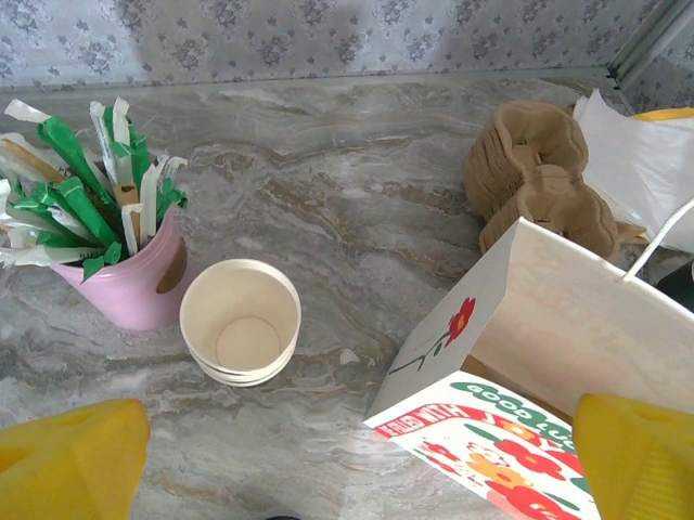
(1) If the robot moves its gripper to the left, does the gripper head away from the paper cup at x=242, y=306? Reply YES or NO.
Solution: NO
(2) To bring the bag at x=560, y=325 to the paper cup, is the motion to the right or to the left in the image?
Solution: Left
